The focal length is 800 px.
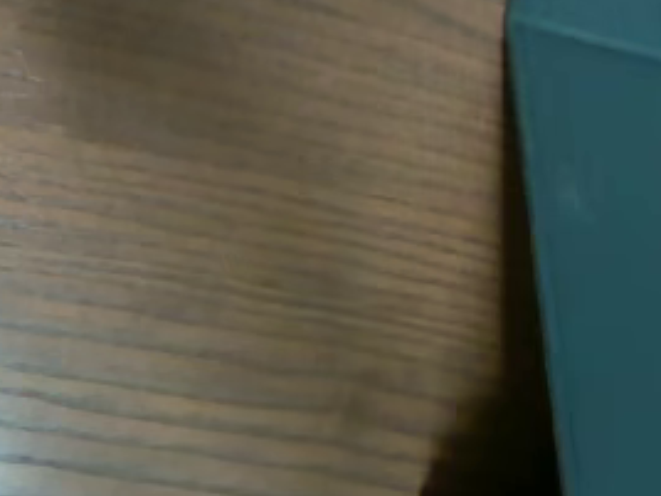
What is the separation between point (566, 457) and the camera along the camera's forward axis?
21.6cm

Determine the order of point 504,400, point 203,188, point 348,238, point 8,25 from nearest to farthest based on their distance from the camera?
point 8,25 → point 203,188 → point 348,238 → point 504,400

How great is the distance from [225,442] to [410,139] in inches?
4.39

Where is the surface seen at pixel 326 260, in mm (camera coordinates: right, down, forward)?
(-2, 4, 253)

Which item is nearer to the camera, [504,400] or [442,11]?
[442,11]

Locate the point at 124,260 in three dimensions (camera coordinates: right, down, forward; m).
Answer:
(-0.060, 0.004, 0.227)

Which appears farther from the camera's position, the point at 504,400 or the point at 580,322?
the point at 504,400

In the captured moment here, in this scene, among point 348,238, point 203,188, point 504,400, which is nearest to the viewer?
point 203,188

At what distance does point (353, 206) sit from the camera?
0.837 feet

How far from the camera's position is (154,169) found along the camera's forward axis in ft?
0.749

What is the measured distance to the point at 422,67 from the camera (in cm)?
26.0

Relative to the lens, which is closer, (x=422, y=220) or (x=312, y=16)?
(x=312, y=16)

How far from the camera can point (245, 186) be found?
24.0cm

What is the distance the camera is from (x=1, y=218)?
0.696 ft

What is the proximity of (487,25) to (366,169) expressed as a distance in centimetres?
6.0

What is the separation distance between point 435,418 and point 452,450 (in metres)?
0.014

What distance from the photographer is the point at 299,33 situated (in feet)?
0.795

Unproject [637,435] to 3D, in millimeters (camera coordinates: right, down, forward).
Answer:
(84, 52, 229)

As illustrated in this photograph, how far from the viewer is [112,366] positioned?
0.750 feet

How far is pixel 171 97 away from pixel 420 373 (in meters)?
0.121

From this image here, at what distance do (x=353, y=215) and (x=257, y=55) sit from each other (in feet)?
0.186

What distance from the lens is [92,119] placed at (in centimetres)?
22.0
